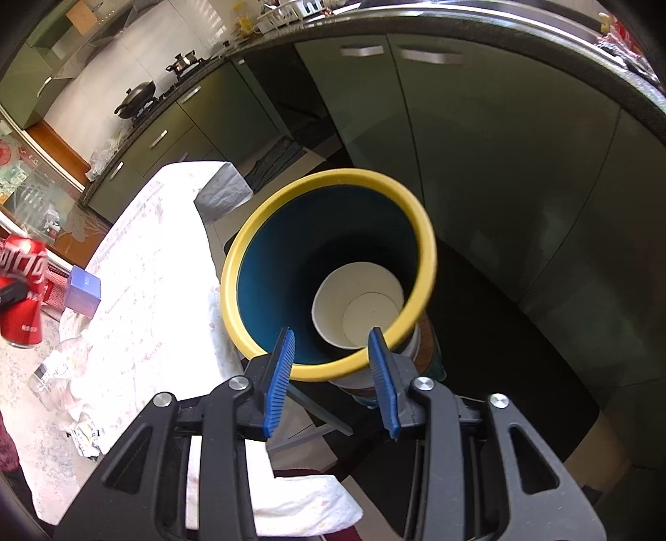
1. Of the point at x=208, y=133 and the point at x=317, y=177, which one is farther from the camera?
the point at x=208, y=133
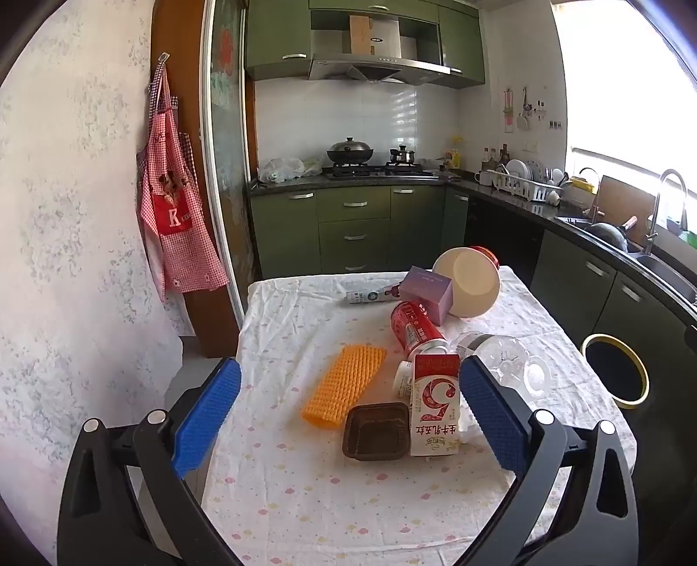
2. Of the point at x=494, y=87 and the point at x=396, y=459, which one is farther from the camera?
the point at x=494, y=87
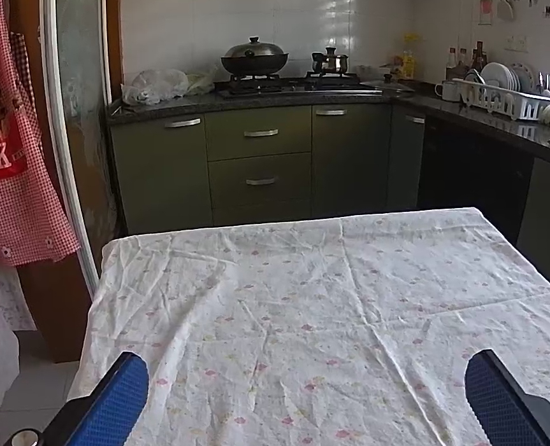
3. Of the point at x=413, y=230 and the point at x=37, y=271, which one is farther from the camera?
the point at x=37, y=271
